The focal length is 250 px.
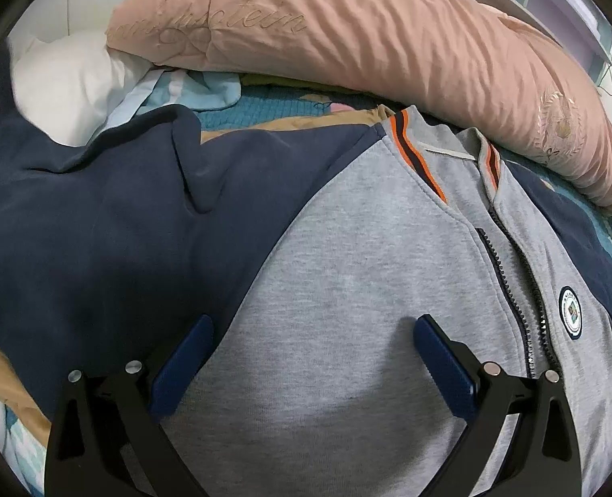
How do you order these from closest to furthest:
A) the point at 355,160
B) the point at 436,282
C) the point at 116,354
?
1. the point at 116,354
2. the point at 436,282
3. the point at 355,160

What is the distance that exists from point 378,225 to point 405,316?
0.052m

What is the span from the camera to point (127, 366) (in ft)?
0.203

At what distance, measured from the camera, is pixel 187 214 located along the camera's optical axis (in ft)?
0.372

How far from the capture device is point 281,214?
12.8 cm

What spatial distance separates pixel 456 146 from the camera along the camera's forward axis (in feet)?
0.654

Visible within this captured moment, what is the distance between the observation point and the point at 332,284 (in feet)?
0.367

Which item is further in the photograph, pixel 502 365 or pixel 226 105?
pixel 226 105

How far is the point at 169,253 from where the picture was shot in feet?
0.334

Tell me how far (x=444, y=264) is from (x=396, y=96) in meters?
0.199

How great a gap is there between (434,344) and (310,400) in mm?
53

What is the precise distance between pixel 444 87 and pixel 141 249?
0.284 metres

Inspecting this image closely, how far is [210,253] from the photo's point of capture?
10.9 cm

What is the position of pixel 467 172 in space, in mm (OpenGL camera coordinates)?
(144, 68, -180)

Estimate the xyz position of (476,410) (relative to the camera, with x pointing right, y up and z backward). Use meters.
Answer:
(0.052, -0.050, -0.050)

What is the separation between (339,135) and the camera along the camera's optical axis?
0.550 ft

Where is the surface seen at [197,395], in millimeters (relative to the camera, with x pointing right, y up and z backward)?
(-45, -60, -81)

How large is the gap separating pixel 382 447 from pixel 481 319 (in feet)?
0.277

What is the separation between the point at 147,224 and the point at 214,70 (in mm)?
211

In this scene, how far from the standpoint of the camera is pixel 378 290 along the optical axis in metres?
0.112

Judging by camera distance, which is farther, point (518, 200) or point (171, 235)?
point (518, 200)

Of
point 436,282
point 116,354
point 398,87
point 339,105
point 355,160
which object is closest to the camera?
point 116,354
